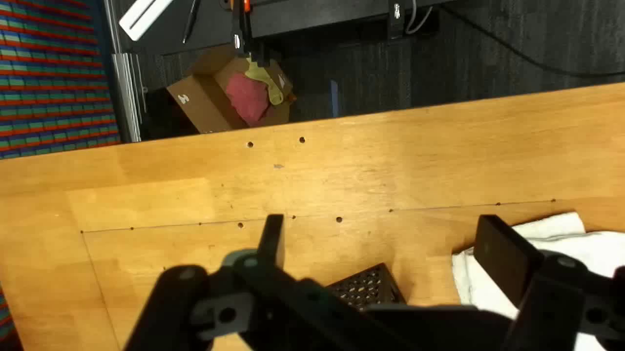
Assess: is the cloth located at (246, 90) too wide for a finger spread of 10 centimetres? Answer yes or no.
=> yes
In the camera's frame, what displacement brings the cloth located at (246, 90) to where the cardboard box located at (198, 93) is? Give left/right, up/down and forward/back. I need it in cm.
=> 13.8 centimetres left, 4.7 centimetres down, 15.6 centimetres back
